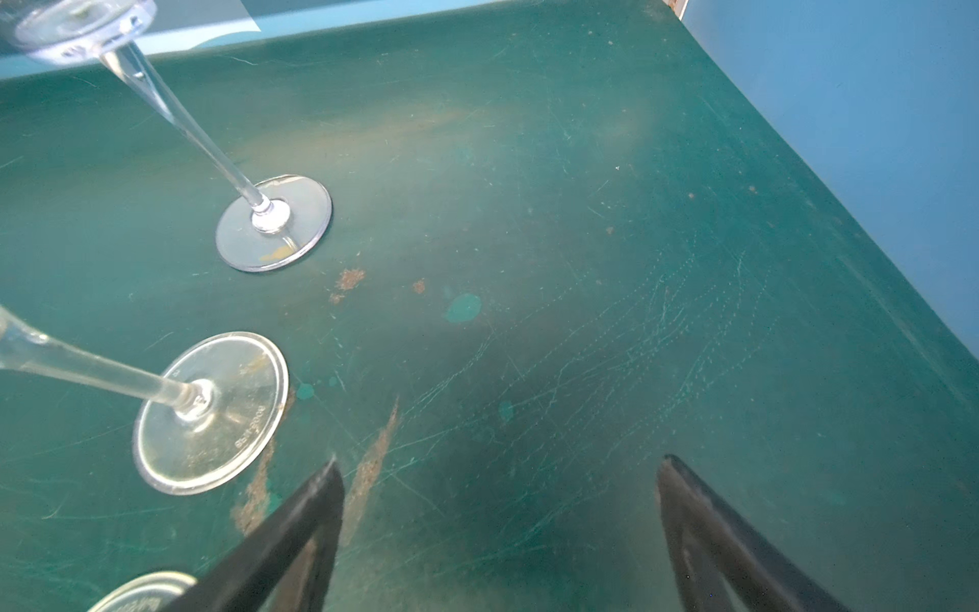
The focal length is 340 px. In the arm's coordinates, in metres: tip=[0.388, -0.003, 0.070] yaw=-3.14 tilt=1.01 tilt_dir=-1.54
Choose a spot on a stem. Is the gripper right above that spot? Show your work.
Stem: pixel (127, 62)
Going straight down, the gripper lands at: (494, 486)
Offset right in the picture ~ -0.136 m
Offset up in the picture ~ 0.130 m
Picture right, in the arm's axes = (cos(yaw), sin(yaw)) = (cos(-3.14), sin(-3.14)) = (-1.000, -0.002)
Picture up, in the arm's axes = (-sin(yaw), cos(yaw)) = (0.002, -1.000)
Move = offset right * picture right + offset up * picture up = -0.136 * (-1.000, -0.002) + 0.130 * (0.002, -1.000) = (0.136, -0.130) m
New position = tip + move = (0.388, -0.003) + (0.136, -0.130) = (0.524, -0.133) m
Length of the move = sqrt(0.136**2 + (-0.130)**2) = 0.188 m
Lined up (within 0.02 m)? 0.188 >= 0.02, so no
